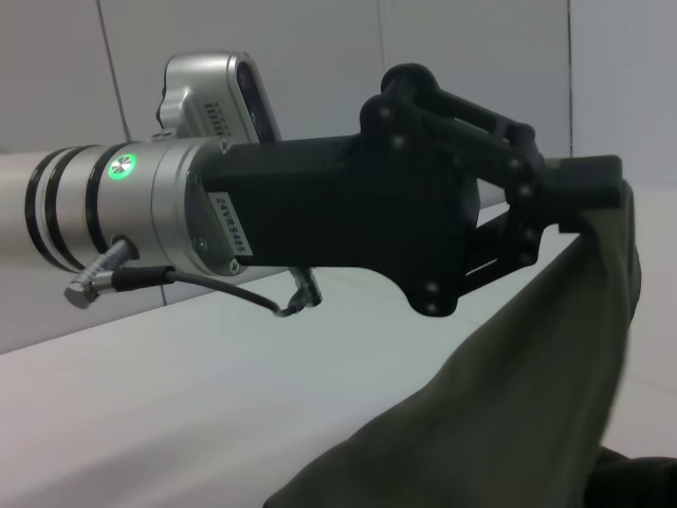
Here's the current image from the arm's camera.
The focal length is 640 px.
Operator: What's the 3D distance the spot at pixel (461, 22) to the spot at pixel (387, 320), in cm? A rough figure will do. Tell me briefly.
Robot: From the spot at pixel (461, 22) to the spot at pixel (387, 320) it is 56 centimetres.
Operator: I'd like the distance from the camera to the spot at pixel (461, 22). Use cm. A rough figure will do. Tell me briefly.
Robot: Relative to the camera, the spot at pixel (461, 22) sits at a depth of 102 centimetres.
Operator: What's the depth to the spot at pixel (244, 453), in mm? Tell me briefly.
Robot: The spot at pixel (244, 453) is at a depth of 471 millimetres.
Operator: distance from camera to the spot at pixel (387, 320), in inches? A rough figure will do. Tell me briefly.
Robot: The spot at pixel (387, 320) has a depth from the camera of 27 inches.
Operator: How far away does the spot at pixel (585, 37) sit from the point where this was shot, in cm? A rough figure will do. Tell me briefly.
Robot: From the viewpoint of this photo, the spot at pixel (585, 37) is 111 centimetres away.
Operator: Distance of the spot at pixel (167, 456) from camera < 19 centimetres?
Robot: no
